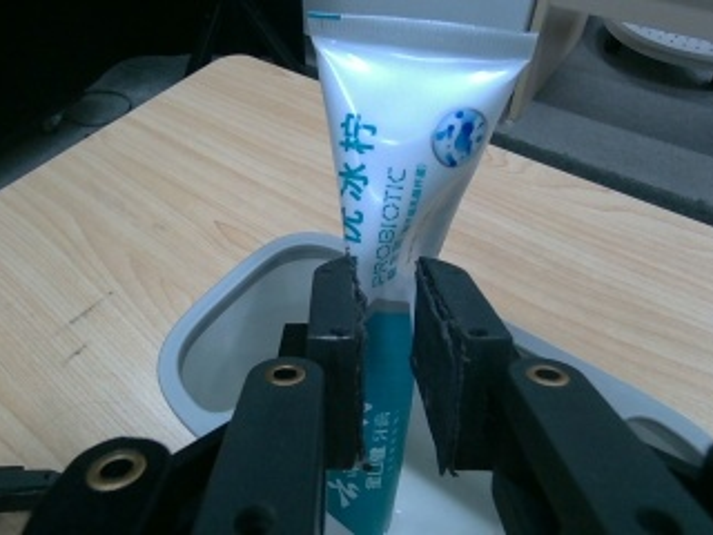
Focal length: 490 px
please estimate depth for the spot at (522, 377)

6.9 centimetres

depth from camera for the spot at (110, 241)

31.9 centimetres

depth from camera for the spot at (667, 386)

25.3 centimetres

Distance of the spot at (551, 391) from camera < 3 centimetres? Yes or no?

no

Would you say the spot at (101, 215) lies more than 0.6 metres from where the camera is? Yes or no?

no

